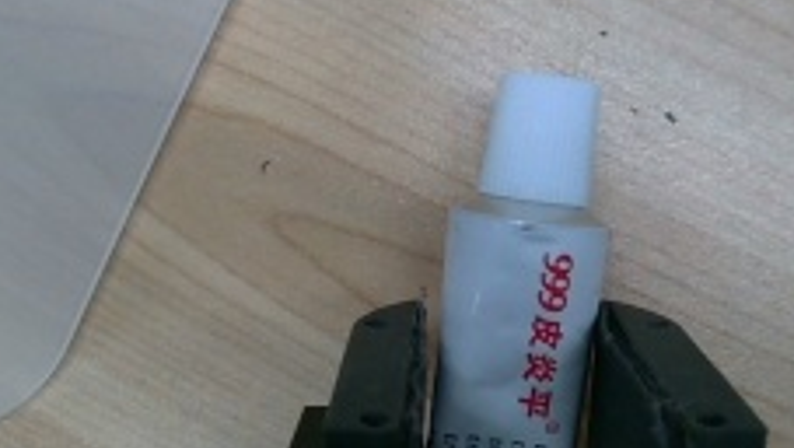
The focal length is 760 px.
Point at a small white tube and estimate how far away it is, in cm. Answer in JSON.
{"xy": [522, 253], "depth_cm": 8.5}
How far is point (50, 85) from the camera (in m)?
0.117
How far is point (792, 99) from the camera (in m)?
0.111
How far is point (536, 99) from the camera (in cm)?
8.8
